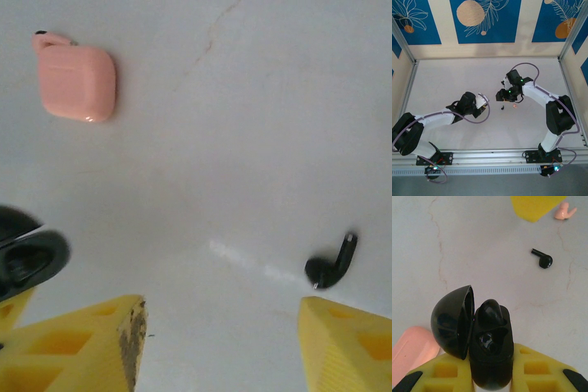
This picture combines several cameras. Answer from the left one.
Give the straight-line distance between the pink case at (77,80) and the tool tip. Answer in centimetres. 16.4 cm
